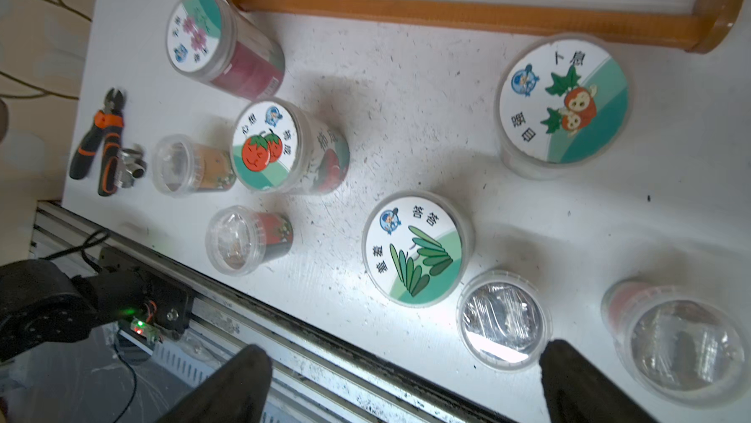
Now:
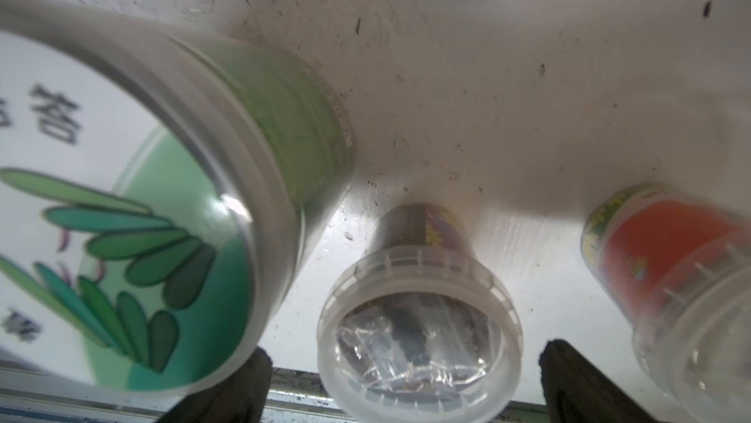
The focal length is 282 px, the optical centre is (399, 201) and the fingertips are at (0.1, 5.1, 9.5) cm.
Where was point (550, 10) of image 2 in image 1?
[572, 190]
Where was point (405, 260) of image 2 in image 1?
[500, 273]
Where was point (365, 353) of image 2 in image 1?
[477, 315]
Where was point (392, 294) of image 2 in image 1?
[493, 284]
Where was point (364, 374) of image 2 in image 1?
[474, 324]
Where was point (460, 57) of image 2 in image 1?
[529, 203]
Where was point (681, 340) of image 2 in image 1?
[627, 332]
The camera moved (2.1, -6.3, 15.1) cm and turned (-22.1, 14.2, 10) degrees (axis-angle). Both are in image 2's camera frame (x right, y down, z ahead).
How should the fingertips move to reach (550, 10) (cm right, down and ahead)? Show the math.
Match in image 1: (572, 190)
Lens distortion: small
Corrected for the turn = (572, 190) rotated by (22.1, -14.2, -10) degrees = (486, 56)
Shift in x = 486 - 550 = -64 px
Pixels from centre = 486 - 399 = 87 px
Depth = (focal length * move right - pixels from centre * move ahead) / shift = (282 * 2.1 - 87 * 15.1) / (-64) = (592.2 - 1313.7) / (-64) = -721.5 / (-64) = 11.3 cm
Right of the camera: about 6.1 cm
Down from the camera: about -7.2 cm
From the fingertips = (right, down, depth) - fingertips = (6.1, -7.2, 11.3) - (0.1, 5.1, 9.5) = (6.0, -12.3, 1.8) cm
Would closing now pinch that exact spot? no
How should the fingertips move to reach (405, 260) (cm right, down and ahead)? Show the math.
Match in image 1: (500, 273)
Lens distortion: small, but non-square pixels can throw off triangulation
Estimated depth: about 8.4 cm
Right of the camera = (x - centre x) * depth / focal length = (405 - 399) * 8.4 / 282 = 0.2 cm
Down from the camera = (y - centre y) * depth / focal length = (260 - 201) * 8.4 / 282 = 1.8 cm
From the fingertips = (right, down, depth) - fingertips = (0.2, 1.8, 8.4) - (0.1, 5.1, 9.5) = (0.1, -3.3, -1.1) cm
Would closing now pinch that exact spot? no
